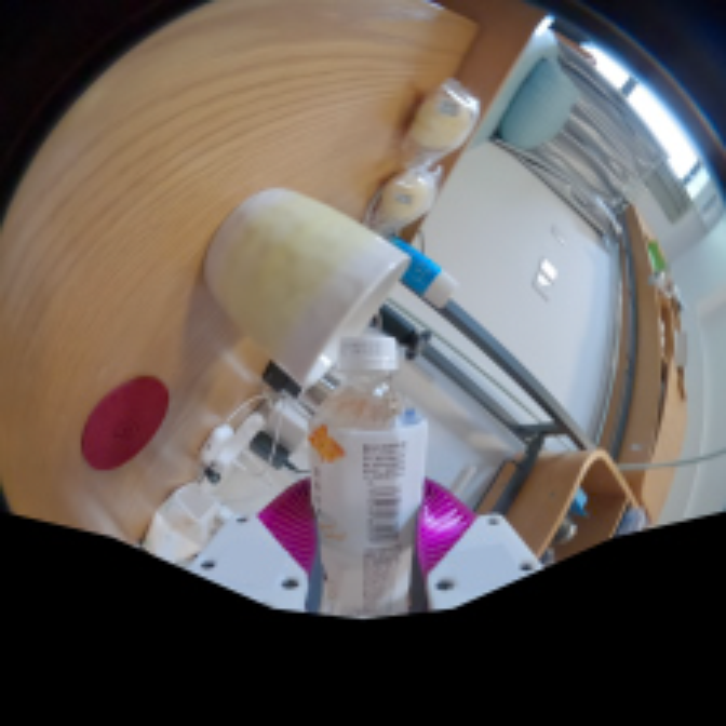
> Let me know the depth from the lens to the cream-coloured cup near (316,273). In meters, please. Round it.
Approximately 0.11 m.
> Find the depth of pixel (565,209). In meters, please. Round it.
Pixel (565,209) sits about 1.00 m away.
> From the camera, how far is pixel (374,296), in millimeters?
185 mm from the camera.
